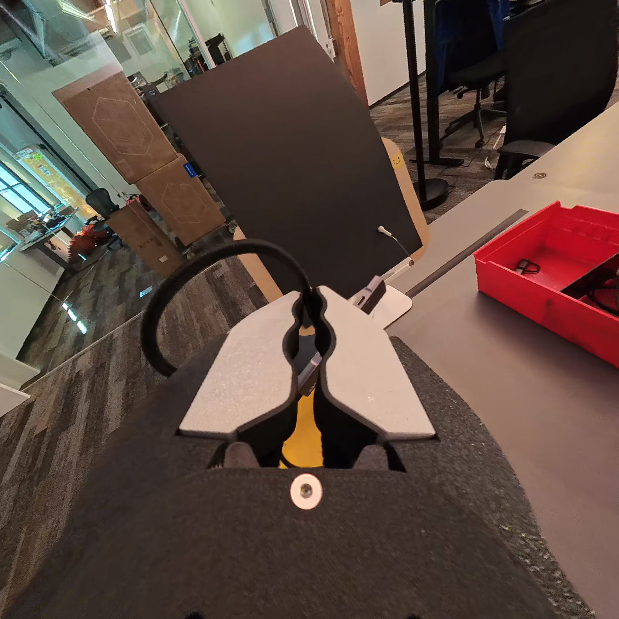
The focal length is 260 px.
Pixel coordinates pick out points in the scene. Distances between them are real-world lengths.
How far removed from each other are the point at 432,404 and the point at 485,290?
58.4 cm

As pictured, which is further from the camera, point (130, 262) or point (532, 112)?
point (130, 262)

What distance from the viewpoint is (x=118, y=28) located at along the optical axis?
3.969 metres

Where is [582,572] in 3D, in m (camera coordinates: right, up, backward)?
(0.300, -0.289, -0.286)

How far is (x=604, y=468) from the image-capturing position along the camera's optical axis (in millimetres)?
331

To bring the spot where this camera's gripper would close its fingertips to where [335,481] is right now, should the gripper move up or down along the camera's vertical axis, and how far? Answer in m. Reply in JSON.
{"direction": "down", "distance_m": 0.042}

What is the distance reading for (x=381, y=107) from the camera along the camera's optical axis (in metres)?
4.488

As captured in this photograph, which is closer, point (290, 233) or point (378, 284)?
point (378, 284)

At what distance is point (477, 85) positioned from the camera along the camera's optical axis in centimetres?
223.2

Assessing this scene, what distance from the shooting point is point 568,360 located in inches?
16.62

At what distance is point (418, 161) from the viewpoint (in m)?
1.941

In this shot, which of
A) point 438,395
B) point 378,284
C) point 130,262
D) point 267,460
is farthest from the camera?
point 130,262

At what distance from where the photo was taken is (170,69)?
4533 millimetres

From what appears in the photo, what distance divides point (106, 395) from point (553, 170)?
2.798 metres

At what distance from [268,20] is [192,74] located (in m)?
2.346

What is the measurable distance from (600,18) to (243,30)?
385.5 centimetres

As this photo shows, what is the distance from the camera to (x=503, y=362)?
0.456 meters

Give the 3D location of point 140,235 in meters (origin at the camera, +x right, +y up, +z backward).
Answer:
(-1.802, 0.791, -2.763)

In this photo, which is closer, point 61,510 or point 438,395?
point 438,395

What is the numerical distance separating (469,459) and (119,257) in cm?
547.9

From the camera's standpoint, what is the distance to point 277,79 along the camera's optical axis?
0.419 meters

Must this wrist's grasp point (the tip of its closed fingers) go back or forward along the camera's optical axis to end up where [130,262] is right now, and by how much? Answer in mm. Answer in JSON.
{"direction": "forward", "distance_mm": 3817}

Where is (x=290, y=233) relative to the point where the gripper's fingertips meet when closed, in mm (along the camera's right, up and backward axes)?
(-30, 119, -290)

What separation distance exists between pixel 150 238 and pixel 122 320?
0.933 meters

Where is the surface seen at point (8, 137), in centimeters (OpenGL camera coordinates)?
(-576.0, 330.1, -497.6)

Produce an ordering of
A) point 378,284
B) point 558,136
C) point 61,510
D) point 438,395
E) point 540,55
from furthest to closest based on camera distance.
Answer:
point 61,510, point 558,136, point 540,55, point 378,284, point 438,395

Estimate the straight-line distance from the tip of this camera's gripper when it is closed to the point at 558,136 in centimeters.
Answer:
171.5
